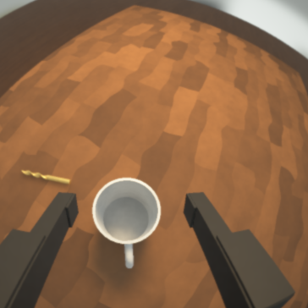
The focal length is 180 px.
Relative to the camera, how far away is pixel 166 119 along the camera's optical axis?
1.340ft

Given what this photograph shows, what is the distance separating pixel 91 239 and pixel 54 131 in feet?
0.795

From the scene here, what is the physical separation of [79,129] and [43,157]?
101mm

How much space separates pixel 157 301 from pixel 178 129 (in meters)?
0.345

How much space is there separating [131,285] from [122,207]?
13.9 cm

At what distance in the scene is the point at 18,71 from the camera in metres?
1.264

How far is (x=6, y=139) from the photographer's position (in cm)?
32.4

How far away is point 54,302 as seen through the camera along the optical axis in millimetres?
201

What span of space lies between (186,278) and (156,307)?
0.072 metres

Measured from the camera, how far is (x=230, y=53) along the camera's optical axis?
63.6 centimetres

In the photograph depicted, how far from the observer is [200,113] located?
1.426 ft

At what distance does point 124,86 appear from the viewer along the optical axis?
1.453 feet

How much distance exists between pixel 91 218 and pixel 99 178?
76mm

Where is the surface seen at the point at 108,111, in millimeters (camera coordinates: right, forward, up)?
(-103, 398, 98)

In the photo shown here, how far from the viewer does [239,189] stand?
1.162ft

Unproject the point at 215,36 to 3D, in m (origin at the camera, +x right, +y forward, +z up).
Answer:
(0.312, 0.703, 0.549)

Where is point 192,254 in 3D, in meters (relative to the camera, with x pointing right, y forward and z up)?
(0.073, 0.282, -0.175)

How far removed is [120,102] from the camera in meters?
0.414
